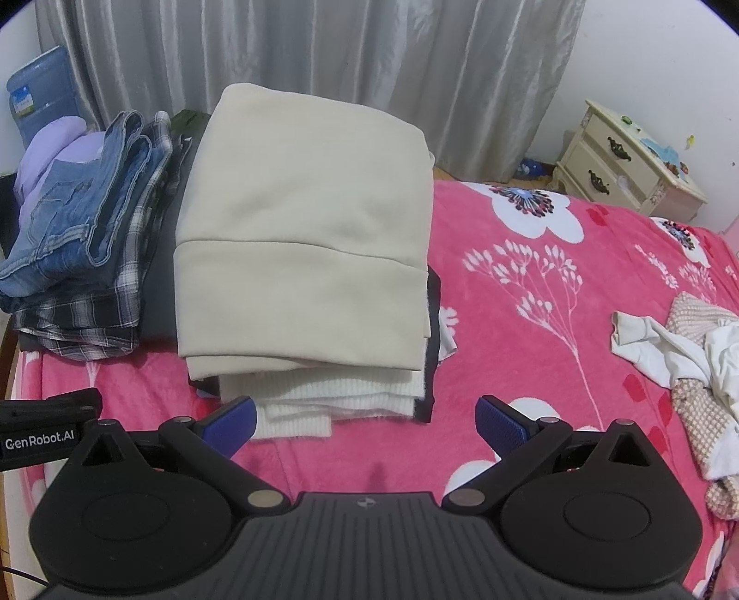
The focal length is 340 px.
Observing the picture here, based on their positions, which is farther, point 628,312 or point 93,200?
point 628,312

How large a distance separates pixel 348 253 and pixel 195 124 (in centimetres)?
116.8

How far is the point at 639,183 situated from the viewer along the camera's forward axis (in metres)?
0.89

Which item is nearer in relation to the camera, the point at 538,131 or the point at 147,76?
the point at 147,76

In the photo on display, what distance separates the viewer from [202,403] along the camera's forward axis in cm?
21.9

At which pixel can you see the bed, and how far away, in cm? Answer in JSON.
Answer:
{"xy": [554, 286], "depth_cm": 34.2}

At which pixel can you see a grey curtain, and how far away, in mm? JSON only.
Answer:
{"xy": [323, 69], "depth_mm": 934}

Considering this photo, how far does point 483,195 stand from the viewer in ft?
1.34

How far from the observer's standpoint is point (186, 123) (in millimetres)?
955

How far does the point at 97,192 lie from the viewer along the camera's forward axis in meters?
0.15

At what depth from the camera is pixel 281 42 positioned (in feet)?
2.76

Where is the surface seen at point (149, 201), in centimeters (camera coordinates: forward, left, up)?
(20.1, 15.4, 8.4)

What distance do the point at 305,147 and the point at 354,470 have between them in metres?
0.22

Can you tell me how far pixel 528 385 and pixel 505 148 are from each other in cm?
131.7

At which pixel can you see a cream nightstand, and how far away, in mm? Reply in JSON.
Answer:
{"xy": [628, 166], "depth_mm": 919}

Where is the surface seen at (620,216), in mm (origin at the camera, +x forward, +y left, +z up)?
(495, -474, 192)

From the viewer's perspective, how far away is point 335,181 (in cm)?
20.6

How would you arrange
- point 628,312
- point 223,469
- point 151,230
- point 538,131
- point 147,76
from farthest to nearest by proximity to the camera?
point 538,131 > point 147,76 > point 628,312 > point 151,230 > point 223,469

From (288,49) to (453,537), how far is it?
1265 millimetres

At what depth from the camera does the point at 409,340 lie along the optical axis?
202 millimetres
